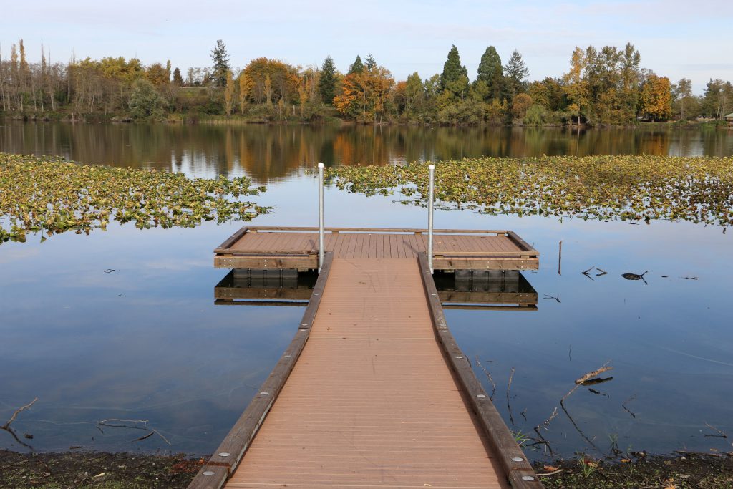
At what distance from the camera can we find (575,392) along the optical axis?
886 cm

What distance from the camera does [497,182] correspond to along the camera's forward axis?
28094 millimetres

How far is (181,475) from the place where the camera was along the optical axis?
6.57 metres

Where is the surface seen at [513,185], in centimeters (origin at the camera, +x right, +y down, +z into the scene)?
(614, -248, 2720)

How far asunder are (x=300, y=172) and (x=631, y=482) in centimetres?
3127

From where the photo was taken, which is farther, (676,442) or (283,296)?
(283,296)

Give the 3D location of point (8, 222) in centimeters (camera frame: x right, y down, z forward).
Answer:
(-1055, -65, 1919)

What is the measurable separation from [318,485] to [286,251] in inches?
342

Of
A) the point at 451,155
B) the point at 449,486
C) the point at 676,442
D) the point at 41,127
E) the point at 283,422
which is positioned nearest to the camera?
the point at 449,486

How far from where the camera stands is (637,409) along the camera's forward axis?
8422 millimetres

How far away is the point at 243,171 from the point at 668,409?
29412 millimetres

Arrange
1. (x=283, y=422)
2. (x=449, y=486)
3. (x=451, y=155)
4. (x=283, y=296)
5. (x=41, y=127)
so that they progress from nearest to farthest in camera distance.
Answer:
(x=449, y=486)
(x=283, y=422)
(x=283, y=296)
(x=451, y=155)
(x=41, y=127)

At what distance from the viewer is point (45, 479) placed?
640cm

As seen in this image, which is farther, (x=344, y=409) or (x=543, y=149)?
(x=543, y=149)

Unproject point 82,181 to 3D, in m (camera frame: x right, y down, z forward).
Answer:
(-10.86, -2.41, 24.92)

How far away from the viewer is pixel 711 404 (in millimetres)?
8562

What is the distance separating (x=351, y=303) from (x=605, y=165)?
28.2 m

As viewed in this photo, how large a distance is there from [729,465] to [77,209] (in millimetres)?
19543

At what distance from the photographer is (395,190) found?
28438mm

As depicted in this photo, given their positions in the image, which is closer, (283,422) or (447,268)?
(283,422)

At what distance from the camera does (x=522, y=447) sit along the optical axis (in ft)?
24.2

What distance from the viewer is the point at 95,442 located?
7.37 meters

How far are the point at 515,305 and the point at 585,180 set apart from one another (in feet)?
58.0
